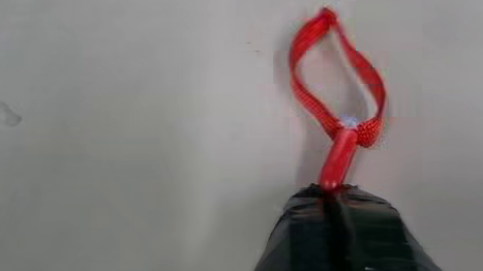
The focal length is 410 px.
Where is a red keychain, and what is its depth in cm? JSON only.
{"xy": [345, 136], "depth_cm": 10.3}
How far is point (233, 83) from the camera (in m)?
0.123
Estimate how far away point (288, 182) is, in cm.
10.5
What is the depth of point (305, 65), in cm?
12.6
